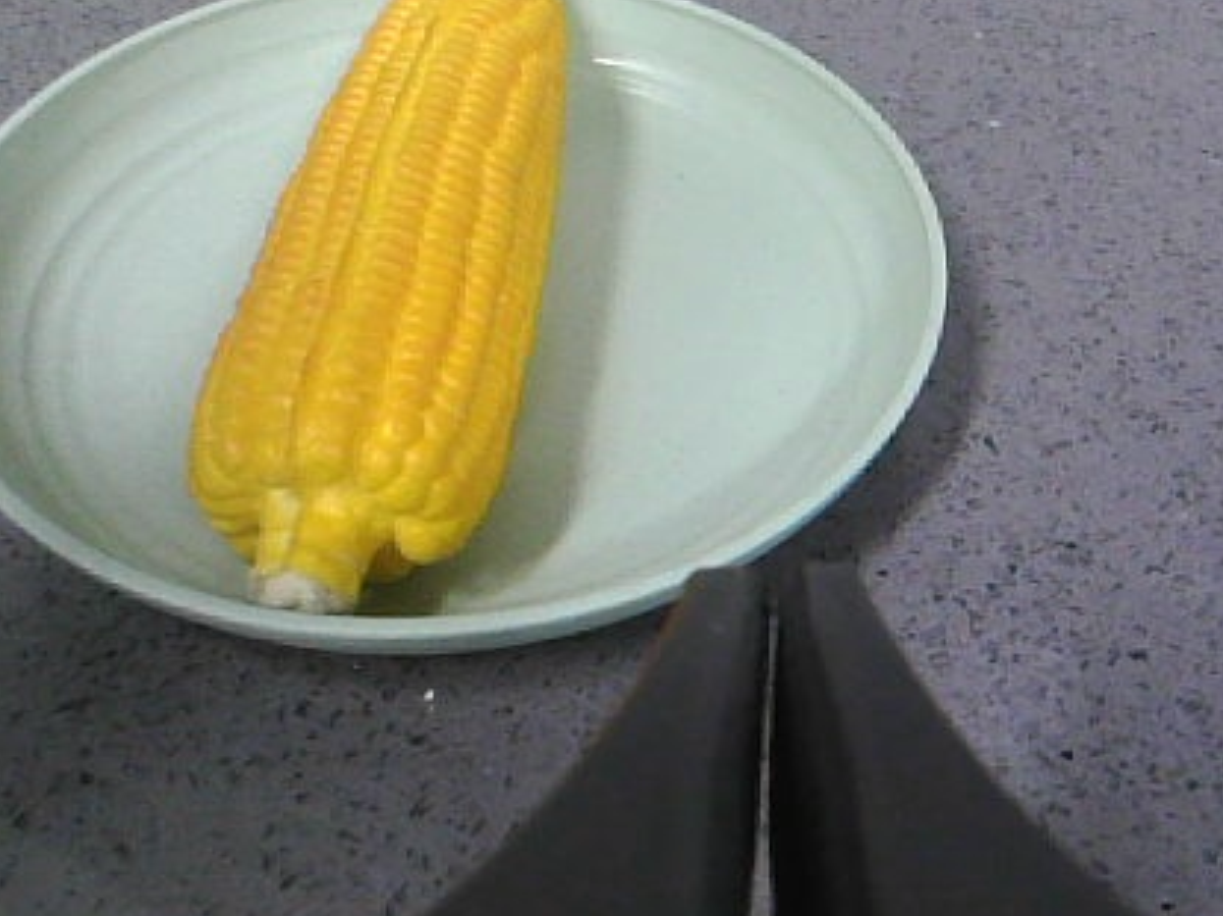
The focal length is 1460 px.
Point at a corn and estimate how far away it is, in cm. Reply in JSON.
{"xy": [361, 387], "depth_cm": 22.8}
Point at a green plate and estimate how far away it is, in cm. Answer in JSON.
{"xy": [750, 269], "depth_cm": 30.0}
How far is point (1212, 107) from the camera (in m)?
0.367
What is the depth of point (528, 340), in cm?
26.1
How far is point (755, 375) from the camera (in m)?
0.278
